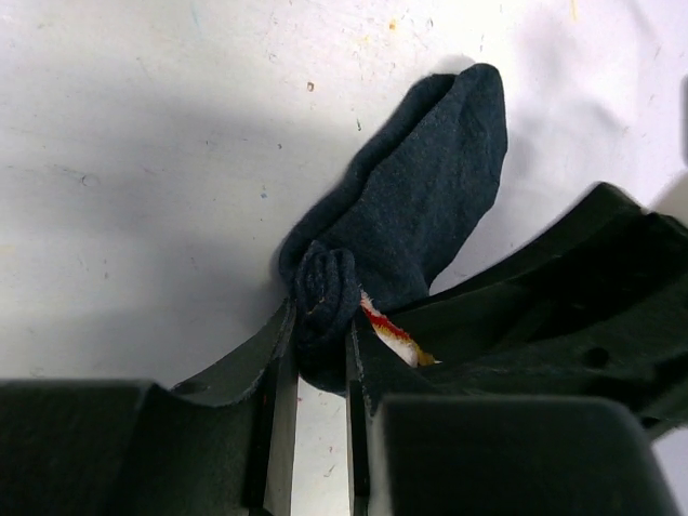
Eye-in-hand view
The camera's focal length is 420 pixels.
Question: How far away from the viewer does the spot at [105, 333] sit? No need to be exact.
Answer: 5 inches

Question: Depth estimate for the dark teal sock @ [419, 203], please. No need to be exact.
Answer: 7 inches

Question: Quick one: depth of the spot at [643, 317]? No need to be exact.
Answer: 5 inches

Question: Work out how far the spot at [435, 104] is from the camera's viewpoint. No need to be exact.
Answer: 7 inches

Question: Estimate the distance from the camera to the spot at [431, 299]. No need to be exact.
Answer: 7 inches

Question: Going by depth from the camera, is the spot at [500, 243] the nearer one relative to the spot at [327, 28]? True or false?
Answer: false

